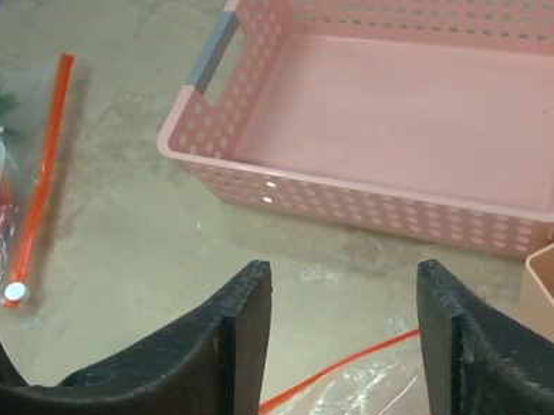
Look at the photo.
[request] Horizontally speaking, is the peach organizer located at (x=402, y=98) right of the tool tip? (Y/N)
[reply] Y
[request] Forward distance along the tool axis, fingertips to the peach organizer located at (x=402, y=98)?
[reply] ~302 millimetres
